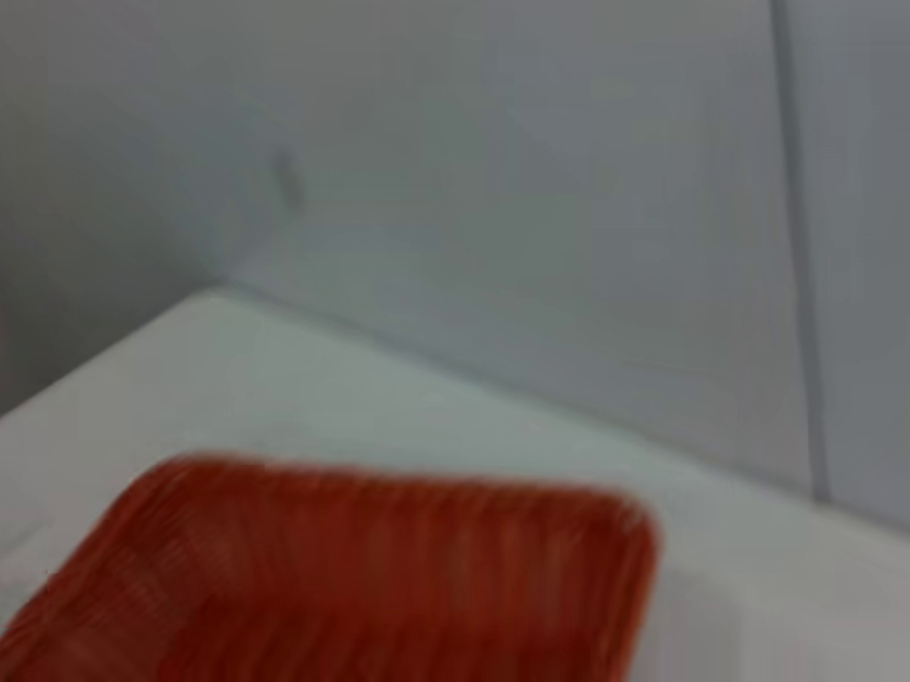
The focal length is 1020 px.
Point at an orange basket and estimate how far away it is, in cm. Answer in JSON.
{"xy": [228, 570], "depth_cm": 61.5}
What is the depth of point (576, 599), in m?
0.548
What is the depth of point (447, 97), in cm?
63.6
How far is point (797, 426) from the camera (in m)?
0.602
